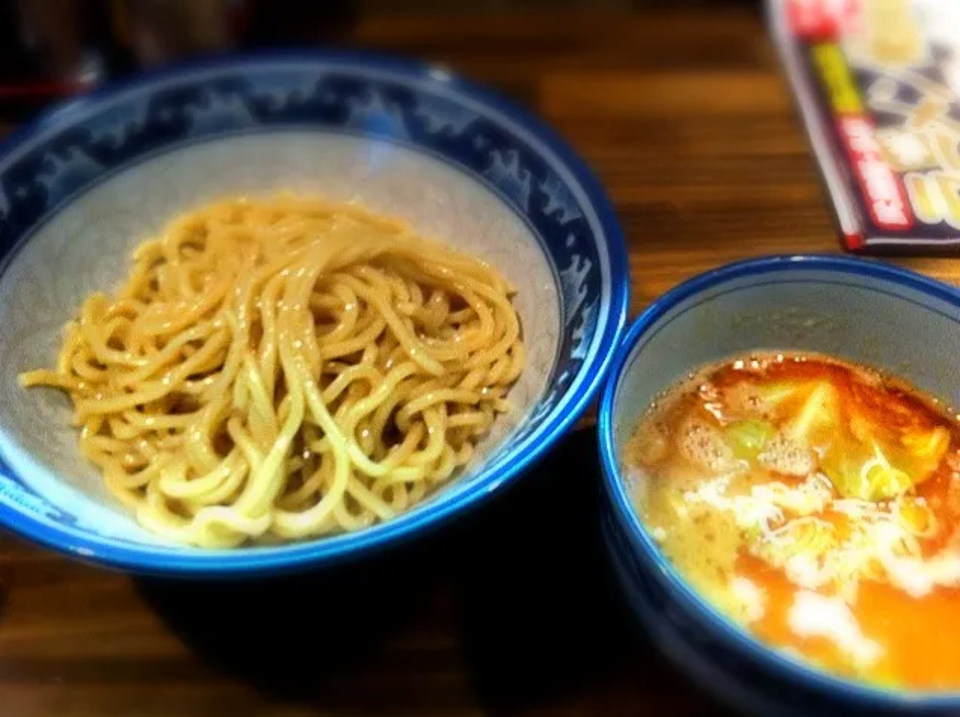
(1) The curly yellow noodle located at <284, 372> and pixel <237, 326>: distance?
Solution: 2.3cm
(2) Estimate how far pixel <521, 370> lies from pixel <432, 86> in the physical scene.
Solution: 11.4cm
(3) Distance of the curly yellow noodle from the lens?
Solution: 47.2cm
(4) Please tell me the depth of pixel <449, 356> as seen from the camera.
Solution: 48.6cm
(5) What's the camera depth reading for pixel <432, 86>?
Solution: 52.8cm
(6) Along the viewing direction, how far away is pixel <521, 370>?
Solution: 47.7cm
